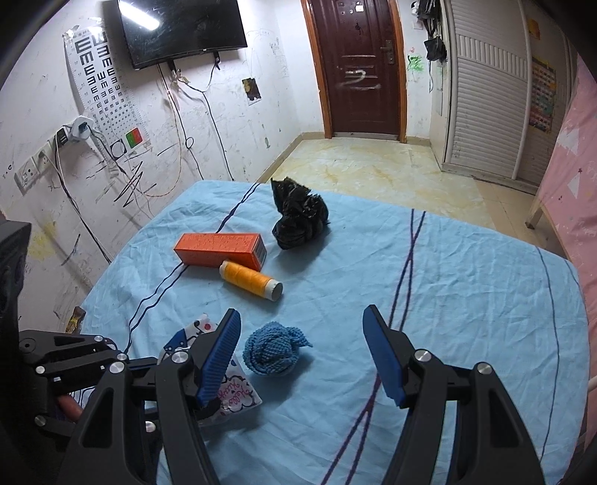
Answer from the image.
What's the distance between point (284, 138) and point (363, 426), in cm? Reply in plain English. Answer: It comes to 231.6 cm.
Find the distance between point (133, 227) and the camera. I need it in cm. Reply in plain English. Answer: Roughly 81.3 cm.
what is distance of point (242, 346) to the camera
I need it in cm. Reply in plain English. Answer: It's about 15.2 cm away.
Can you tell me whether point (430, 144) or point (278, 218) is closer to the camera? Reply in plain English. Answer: It looks like point (278, 218) is nearer.
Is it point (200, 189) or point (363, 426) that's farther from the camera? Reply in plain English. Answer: My answer is point (200, 189).
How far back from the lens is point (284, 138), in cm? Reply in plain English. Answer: About 204.9 cm from the camera.
